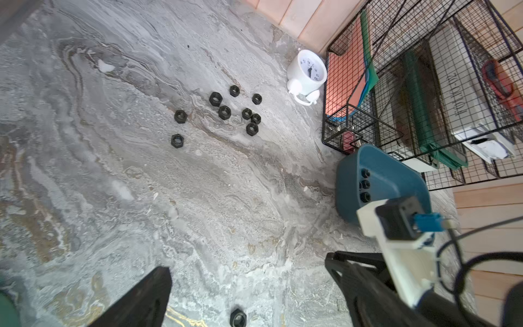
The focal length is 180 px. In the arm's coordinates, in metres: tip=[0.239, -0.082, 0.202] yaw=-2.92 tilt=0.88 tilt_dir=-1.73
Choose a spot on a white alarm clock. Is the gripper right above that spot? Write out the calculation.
White alarm clock: pixel (306, 69)
Going straight down, the gripper lands at: (201, 247)
Error right in the image ≈ 0.196 m
Error up in the image ≈ 0.352 m
Image right, in the arm's axes = (cos(yaw), sin(yaw)) = (cos(-2.92), sin(-2.92)) = (-0.976, -0.220)
Image up, in the arm's axes = (-sin(yaw), cos(yaw)) = (0.220, -0.976)
Move = error right × image right + error up × image up = 0.196 × (-0.976, -0.220) + 0.352 × (0.220, -0.976) = (-0.114, -0.387) m
Goal = tip + move = (0.239, -0.082) + (-0.114, -0.387) = (0.125, -0.469) m
Distance to move = √((-0.114)² + (-0.387)²) = 0.403 m
Lined up (within 0.02 m)? 0.403 ≥ 0.02, so no
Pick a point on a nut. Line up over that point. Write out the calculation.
Nut: pixel (215, 99)
Going straight down, the gripper lands at: (201, 247)
Error right in the image ≈ 0.002 m
Error up in the image ≈ 0.233 m
Image right, in the arm's axes = (cos(yaw), sin(yaw)) = (cos(-2.92), sin(-2.92)) = (-0.976, -0.220)
Image up, in the arm's axes = (-sin(yaw), cos(yaw)) = (0.220, -0.976)
Move = error right × image right + error up × image up = 0.002 × (-0.976, -0.220) + 0.233 × (0.220, -0.976) = (0.049, -0.228) m
Goal = tip + move = (0.239, -0.082) + (0.049, -0.228) = (0.288, -0.310) m
Distance to move = √(0.049² + (-0.228)²) = 0.233 m
Lined up already (within 0.02 m)? 0.233 ≥ 0.02, so no
